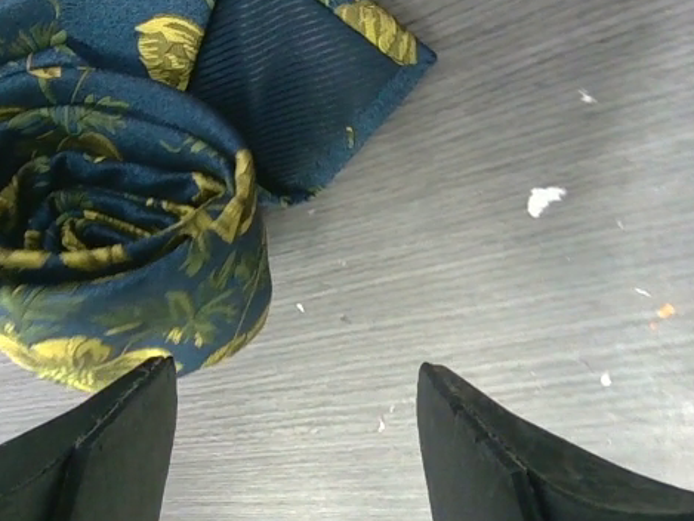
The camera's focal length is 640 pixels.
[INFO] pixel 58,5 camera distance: 15.3 cm
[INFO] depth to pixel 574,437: 20.8 cm
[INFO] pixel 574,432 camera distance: 20.7 cm
